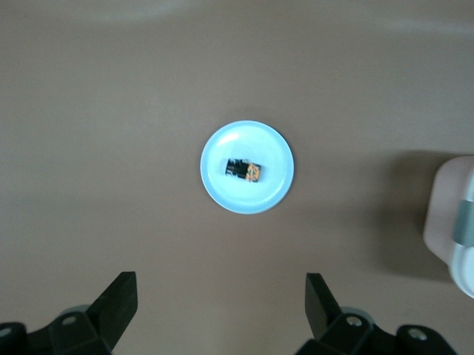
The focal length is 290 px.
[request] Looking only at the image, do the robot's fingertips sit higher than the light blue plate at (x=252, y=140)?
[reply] No.
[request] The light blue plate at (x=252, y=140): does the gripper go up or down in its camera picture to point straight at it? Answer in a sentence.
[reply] It's up.
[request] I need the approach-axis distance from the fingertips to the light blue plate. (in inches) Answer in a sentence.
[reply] It's 16.6 inches.
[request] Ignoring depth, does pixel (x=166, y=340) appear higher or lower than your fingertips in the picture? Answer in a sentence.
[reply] Pixel (x=166, y=340) is lower in the picture.
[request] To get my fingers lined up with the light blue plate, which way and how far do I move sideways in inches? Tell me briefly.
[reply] Something like 1.4 inches right.
